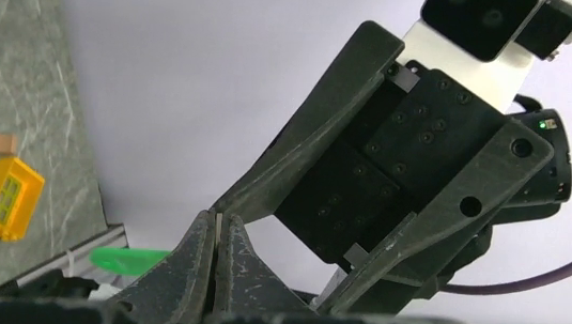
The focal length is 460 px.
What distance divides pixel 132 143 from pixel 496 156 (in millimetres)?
748

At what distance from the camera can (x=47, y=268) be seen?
68.0 cm

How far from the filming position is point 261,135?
31.45 inches

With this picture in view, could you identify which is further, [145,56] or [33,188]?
[145,56]

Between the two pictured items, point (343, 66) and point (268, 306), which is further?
point (343, 66)

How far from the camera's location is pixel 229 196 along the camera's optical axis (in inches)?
6.27

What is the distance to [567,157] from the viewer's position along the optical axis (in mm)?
272

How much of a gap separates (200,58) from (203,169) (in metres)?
0.197

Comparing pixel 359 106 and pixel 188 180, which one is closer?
pixel 359 106

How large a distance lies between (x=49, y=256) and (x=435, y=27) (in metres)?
0.675

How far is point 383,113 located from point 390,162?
0.022 m

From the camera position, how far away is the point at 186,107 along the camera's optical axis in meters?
0.810

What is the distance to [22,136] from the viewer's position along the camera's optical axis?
66.6cm

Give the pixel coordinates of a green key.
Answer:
[129,259]

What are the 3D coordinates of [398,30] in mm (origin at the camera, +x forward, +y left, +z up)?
(732, -172, 203)

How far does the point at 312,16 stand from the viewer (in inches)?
29.33

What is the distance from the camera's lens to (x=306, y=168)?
212 mm

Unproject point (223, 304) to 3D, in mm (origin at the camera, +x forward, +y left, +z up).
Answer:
(77, 11, -24)
